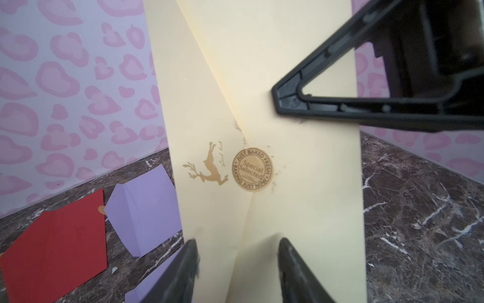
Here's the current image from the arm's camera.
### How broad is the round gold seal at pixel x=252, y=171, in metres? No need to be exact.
roughly 0.02m

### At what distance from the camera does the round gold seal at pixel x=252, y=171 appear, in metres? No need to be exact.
The camera is 0.10m from the round gold seal at pixel x=252, y=171.

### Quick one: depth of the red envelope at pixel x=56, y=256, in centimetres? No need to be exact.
Roughly 33cm.

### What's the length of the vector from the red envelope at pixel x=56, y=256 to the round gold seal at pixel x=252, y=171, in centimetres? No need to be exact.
I'd say 47cm.

